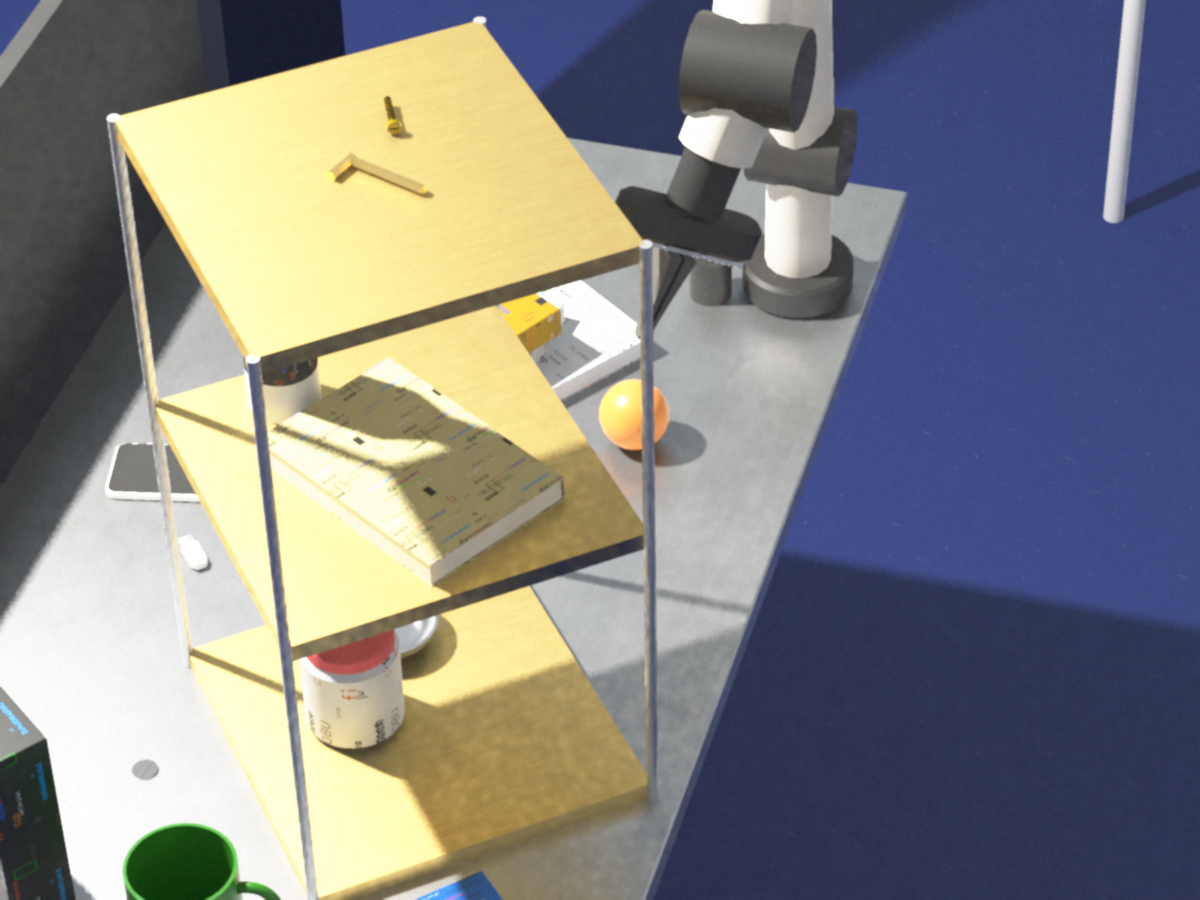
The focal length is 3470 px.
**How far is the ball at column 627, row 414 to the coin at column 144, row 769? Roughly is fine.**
About 0.6 meters.

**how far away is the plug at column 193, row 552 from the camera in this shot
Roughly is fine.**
About 3.1 meters.

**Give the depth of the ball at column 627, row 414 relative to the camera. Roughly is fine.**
About 3.2 meters.

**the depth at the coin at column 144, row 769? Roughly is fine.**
About 3.0 meters.

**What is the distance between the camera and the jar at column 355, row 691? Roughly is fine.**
About 2.9 meters.

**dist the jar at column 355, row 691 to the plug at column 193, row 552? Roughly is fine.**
About 0.3 meters.

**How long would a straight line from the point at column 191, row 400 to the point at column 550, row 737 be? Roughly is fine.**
About 0.4 meters.

